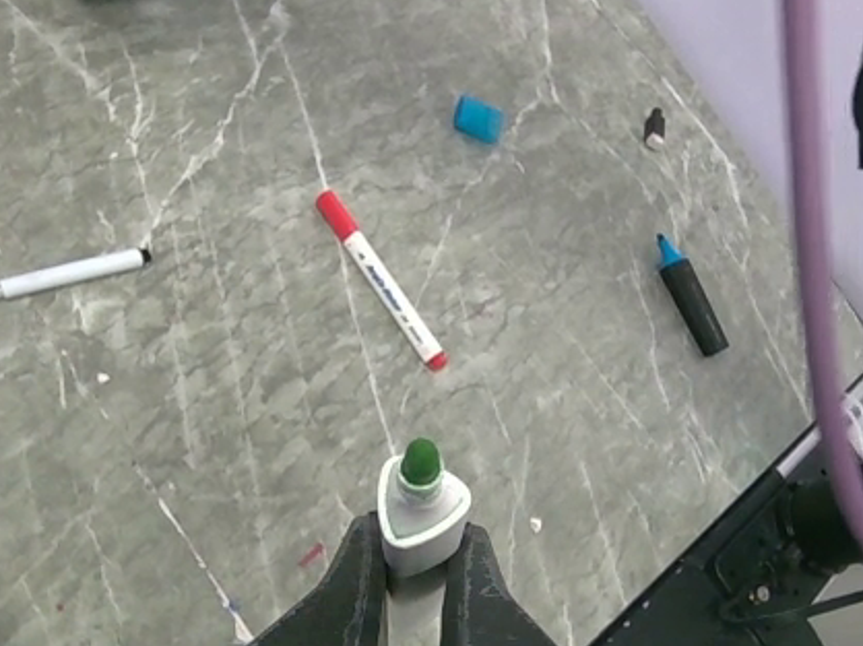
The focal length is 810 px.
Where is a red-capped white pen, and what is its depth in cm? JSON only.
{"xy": [331, 207], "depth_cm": 47.1}
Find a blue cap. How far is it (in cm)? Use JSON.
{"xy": [477, 118], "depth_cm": 55.3}
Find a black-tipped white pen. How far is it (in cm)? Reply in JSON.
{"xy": [75, 273], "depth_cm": 38.8}
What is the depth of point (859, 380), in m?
0.685
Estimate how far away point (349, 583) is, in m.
0.110
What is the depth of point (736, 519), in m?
0.550
